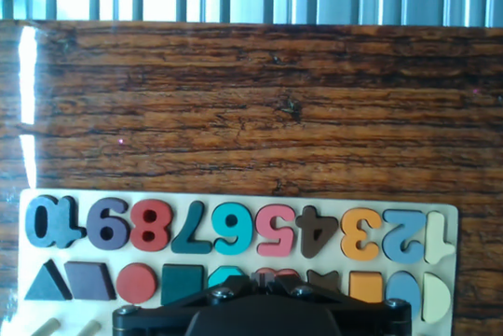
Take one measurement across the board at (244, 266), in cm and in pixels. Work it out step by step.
Physical size ≈ 40.5 cm
Opposite edges: (18, 260), (454, 273)
Size in the image = √((454 − 18)² + (273 − 260)²) = 436 px
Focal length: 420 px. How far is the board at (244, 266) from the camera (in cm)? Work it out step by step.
Depth = focal length × physical size ÷ size in the image = 420 × 40.5 ÷ 436 = 39.0 cm
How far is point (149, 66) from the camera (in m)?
0.39
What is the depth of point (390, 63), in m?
0.39
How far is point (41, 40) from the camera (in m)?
0.39
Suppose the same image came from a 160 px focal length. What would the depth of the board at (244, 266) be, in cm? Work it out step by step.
Depth = focal length × physical size ÷ size in the image = 160 × 40.5 ÷ 436 = 14.9 cm
